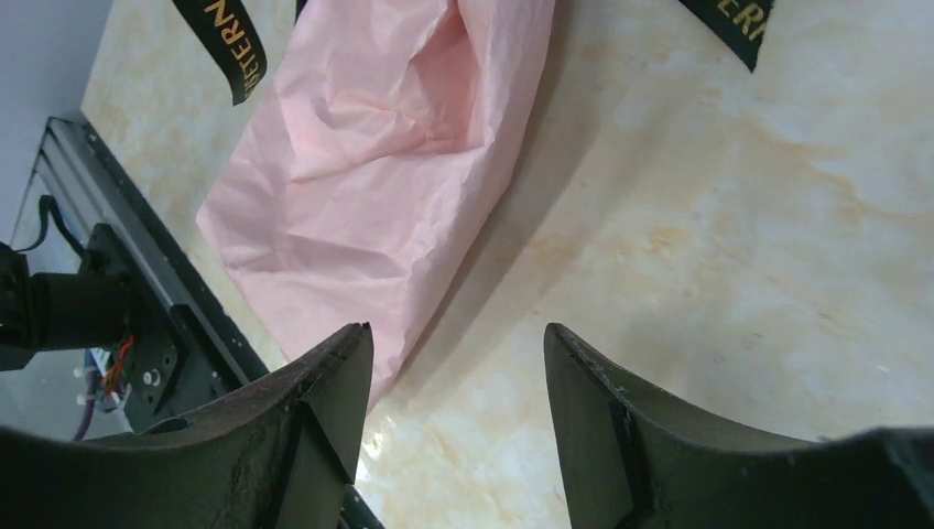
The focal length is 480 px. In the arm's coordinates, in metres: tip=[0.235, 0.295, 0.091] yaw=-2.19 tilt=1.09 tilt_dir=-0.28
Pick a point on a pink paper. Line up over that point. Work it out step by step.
Pink paper: pixel (358, 190)
Going straight down, the gripper lands at: (549, 331)
Offset right in the image: about -0.062 m
Offset up in the image: about 0.060 m
Image right, in the arm's axes = (cos(yaw), sin(yaw)) = (cos(-2.19), sin(-2.19)) = (-0.580, -0.814)
Image up, in the arm's axes = (-sin(yaw), cos(yaw)) = (0.814, -0.580)
Move = offset right * image right + offset up * image up = -0.062 * (-0.580, -0.814) + 0.060 * (0.814, -0.580) = (0.085, 0.016) m
Goal = tip + move = (0.235, 0.295) + (0.085, 0.016) = (0.320, 0.311) m
Distance to move = sqrt(0.085^2 + 0.016^2) = 0.086 m
Lined up before the move (within 0.02 m)? 0.086 >= 0.02, so no
